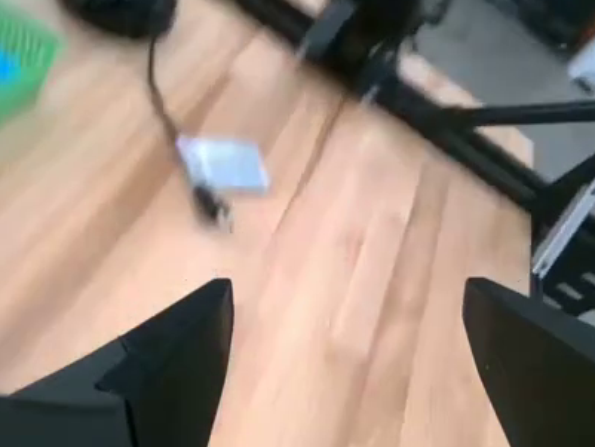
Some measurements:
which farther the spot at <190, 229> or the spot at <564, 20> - the spot at <564, 20>
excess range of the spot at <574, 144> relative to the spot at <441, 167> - 193.0 cm
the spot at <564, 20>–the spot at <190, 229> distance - 403.7 cm
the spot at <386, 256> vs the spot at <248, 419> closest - the spot at <248, 419>
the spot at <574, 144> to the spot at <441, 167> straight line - 237.3 cm
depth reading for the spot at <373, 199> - 57.2 cm
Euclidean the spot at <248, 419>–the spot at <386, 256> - 23.9 cm
